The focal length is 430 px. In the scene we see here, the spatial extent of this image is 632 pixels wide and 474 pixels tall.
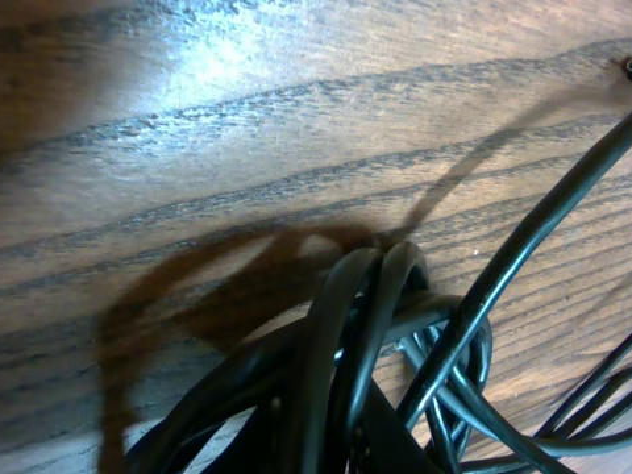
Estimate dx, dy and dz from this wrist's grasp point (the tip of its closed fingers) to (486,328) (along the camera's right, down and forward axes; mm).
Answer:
(41, -11, 11)

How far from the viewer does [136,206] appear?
0.208 feet

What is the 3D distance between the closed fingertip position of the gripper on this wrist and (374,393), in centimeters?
1.8

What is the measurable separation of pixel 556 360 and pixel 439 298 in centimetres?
10.8

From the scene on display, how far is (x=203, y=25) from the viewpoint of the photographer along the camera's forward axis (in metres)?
0.057

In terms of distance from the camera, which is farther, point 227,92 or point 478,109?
point 478,109

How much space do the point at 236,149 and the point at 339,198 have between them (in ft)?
0.073

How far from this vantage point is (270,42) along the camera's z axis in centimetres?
6.2

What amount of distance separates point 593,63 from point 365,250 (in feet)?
0.237

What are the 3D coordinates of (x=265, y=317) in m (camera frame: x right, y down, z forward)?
(-0.010, 0.016, 0.084)

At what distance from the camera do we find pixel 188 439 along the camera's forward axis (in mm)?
75

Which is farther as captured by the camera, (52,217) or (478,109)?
(478,109)

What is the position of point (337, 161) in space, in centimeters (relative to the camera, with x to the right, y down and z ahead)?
(0.4, -1.3, 7.6)

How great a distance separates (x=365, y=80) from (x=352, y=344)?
4.4 cm

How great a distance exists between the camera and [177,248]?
0.227ft

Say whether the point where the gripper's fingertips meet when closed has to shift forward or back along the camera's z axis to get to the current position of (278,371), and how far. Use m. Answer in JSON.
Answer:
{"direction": "back", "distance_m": 0.021}

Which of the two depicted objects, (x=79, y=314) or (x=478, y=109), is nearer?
(x=79, y=314)

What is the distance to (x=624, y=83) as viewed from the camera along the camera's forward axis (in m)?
0.106

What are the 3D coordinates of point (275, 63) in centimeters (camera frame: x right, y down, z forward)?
(-0.6, -2.6, 6.4)

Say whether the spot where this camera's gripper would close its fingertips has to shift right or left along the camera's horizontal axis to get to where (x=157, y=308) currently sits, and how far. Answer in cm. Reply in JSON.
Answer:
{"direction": "left", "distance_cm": 2.9}

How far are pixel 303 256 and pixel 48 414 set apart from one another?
50mm

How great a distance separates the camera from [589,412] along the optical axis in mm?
193

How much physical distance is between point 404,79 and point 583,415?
194 millimetres

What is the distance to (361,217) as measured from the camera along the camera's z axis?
85 mm

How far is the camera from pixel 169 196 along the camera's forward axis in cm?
6.5
